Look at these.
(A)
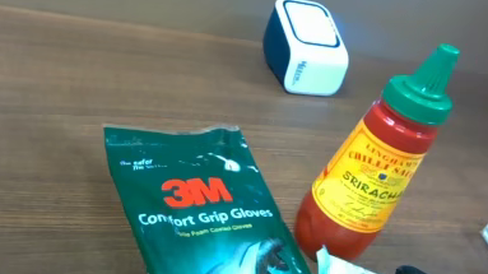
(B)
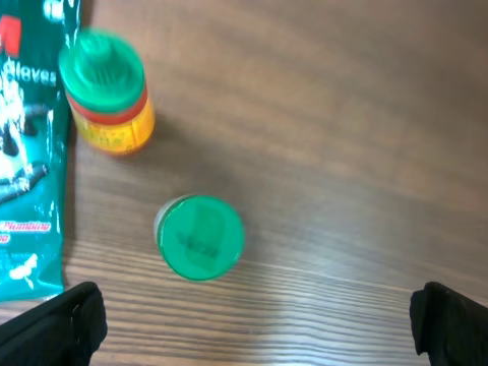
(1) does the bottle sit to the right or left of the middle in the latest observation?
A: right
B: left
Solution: B
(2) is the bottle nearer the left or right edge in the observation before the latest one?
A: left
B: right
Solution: B
